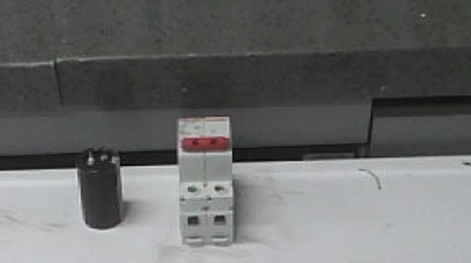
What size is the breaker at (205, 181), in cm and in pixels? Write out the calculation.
True size ≈ 8.3 cm
Endpoints: (204, 117), (207, 242)
Size in the image = sqrt((207 - 204)^2 + (242 - 117)^2) = 125 px
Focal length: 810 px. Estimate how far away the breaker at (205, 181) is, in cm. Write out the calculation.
Distance from the camera = focal length * true size / size in the image = 810 * 8.3 / 125 = 53.8 cm
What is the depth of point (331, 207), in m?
0.57
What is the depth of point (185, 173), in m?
0.53
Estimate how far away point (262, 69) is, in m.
0.56
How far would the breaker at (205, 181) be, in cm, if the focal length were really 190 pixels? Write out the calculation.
Distance from the camera = focal length * true size / size in the image = 190 * 8.3 / 125 = 12.6 cm
